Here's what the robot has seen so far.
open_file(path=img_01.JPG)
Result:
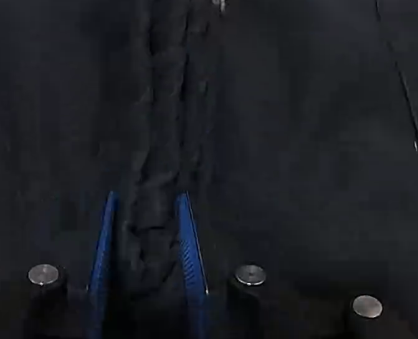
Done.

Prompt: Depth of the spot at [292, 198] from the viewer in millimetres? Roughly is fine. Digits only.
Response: 125

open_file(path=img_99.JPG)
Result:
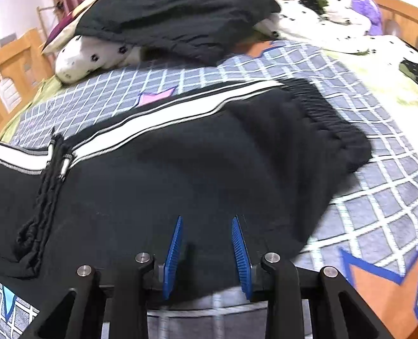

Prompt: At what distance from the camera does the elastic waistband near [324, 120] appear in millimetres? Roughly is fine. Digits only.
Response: 165

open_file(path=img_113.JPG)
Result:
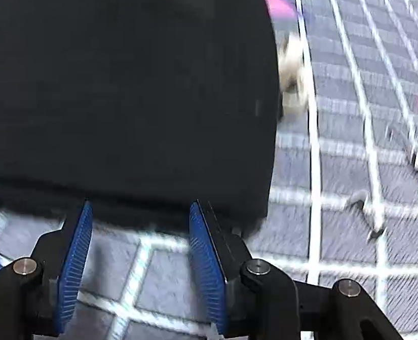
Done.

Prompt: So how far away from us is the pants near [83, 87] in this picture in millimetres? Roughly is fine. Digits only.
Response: 159

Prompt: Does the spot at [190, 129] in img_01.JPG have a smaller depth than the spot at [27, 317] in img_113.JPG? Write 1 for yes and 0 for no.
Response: 0

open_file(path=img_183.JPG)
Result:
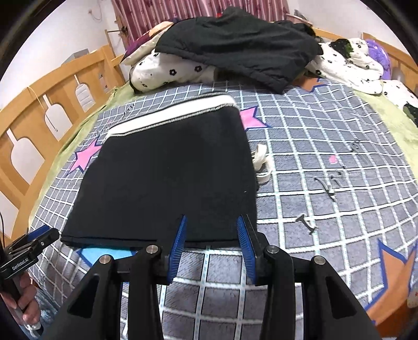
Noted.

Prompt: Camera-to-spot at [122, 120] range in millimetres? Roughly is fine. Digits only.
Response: 474

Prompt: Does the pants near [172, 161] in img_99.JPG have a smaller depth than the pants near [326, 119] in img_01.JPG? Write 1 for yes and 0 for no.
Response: 0

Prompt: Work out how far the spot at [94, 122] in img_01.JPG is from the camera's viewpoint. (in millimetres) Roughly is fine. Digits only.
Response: 135

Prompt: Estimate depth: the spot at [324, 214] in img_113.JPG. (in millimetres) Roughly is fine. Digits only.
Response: 166

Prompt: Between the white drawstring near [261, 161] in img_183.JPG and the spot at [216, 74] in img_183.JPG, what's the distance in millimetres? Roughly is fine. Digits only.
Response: 431

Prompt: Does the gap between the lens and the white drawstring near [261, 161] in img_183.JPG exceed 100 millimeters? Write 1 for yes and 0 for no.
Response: 1

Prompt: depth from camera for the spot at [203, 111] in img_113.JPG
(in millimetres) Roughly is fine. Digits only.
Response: 154

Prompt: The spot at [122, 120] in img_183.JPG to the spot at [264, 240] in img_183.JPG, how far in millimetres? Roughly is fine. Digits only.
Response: 572

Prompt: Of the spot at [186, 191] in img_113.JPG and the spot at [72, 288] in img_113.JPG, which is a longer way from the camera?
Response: spot at [186, 191] in img_113.JPG

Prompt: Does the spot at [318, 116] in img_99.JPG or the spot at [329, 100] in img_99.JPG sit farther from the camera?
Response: spot at [329, 100] in img_99.JPG

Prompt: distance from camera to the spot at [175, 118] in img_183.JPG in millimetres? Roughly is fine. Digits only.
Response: 261

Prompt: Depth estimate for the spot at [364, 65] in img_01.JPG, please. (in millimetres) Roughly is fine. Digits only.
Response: 141

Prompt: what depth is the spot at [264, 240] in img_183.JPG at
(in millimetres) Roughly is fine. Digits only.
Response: 86

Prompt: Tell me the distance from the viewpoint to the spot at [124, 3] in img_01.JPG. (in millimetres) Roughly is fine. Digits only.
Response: 152

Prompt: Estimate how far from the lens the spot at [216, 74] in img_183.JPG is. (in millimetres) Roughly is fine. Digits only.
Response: 482

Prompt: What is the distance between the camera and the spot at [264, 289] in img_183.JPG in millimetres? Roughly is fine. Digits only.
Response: 129

